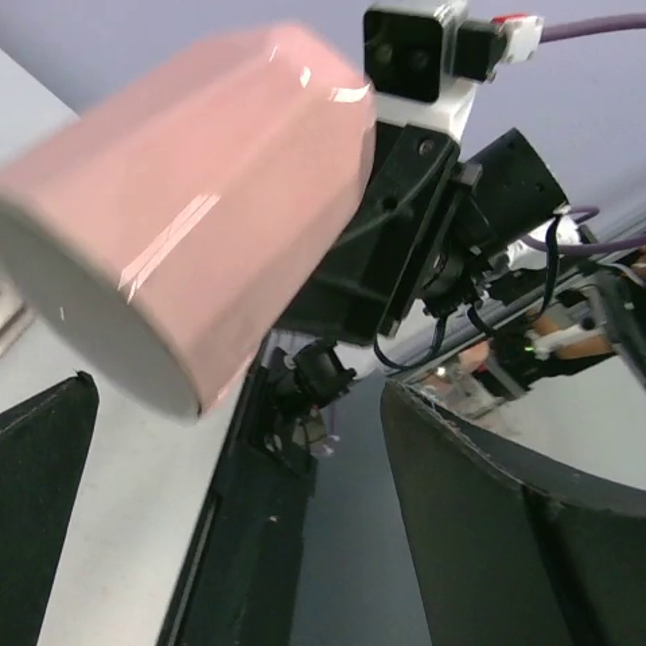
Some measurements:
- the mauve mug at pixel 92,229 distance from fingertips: 6.2 centimetres
